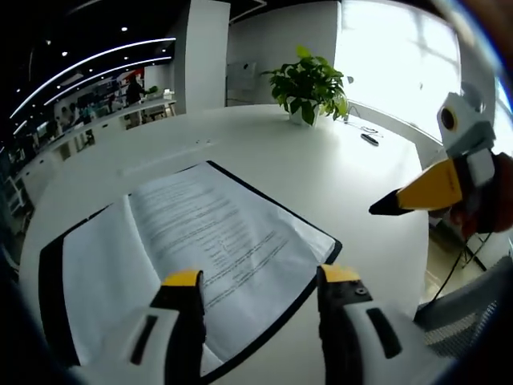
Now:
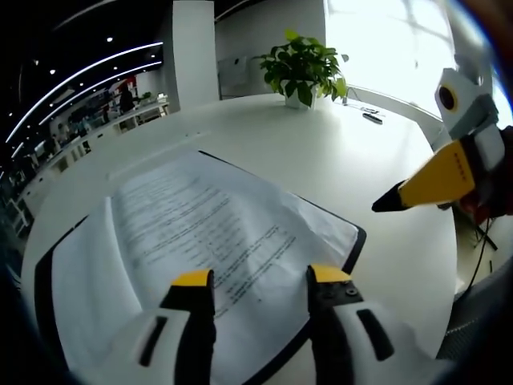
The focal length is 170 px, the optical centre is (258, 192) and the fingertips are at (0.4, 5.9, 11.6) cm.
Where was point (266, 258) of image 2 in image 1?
[265, 255]
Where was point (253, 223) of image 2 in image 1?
[257, 229]
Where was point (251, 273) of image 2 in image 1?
[253, 266]
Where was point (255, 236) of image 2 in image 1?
[258, 239]
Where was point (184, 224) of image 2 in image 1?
[200, 224]
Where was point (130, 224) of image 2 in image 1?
[152, 221]
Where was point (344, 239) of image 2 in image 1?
[324, 246]
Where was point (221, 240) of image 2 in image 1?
[232, 239]
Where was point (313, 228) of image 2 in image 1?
[302, 236]
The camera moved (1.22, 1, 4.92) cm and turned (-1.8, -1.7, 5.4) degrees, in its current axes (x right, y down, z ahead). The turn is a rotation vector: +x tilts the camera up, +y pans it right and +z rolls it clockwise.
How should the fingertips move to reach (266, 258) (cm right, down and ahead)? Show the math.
In image 1: (265, 255)
Lens distortion: small
Without the rotation = (265, 255) rotated by (1.8, 1.7, -5.4) degrees = (276, 248)
Shift in x = 276 - 266 = 10 px
Pixels from centre = 276 - 258 = 18 px
Depth = (focal length × move right - pixels from centre × move ahead) / shift = (170 × 1.22 - 18 × 4.92) / 10 = (207.4 - 88.56) / 10 = 118.84 / 10 = 11.9 cm
Right of the camera ≈ 0.6 cm
Down from the camera ≈ 4.8 cm
From the fingertips = (right, down, depth) - fingertips = (0.6, 4.8, 11.9) - (0.4, 5.9, 11.6) = (0.2, -1.1, 0.3) cm
Between the fingers? maybe
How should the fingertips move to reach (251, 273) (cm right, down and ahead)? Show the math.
In image 1: (253, 266)
Lens distortion: small
Without the rotation = (253, 266) rotated by (1.8, 1.7, -5.4) degrees = (265, 260)
Shift in x = 265 - 251 = 14 px
Pixels from centre = 265 - 258 = 7 px
Depth = (focal length × move right - pixels from centre × move ahead) / shift = (170 × 1.22 - 7 × 4.92) / 14 = (207.4 - 34.44) / 14 = 172.96 / 14 = 12.4 cm
Right of the camera ≈ -0.6 cm
Down from the camera ≈ 6.4 cm
From the fingertips = (right, down, depth) - fingertips = (-0.6, 6.4, 12.4) - (0.4, 5.9, 11.6) = (-1.0, 0.5, 0.8) cm
Between the fingers? maybe
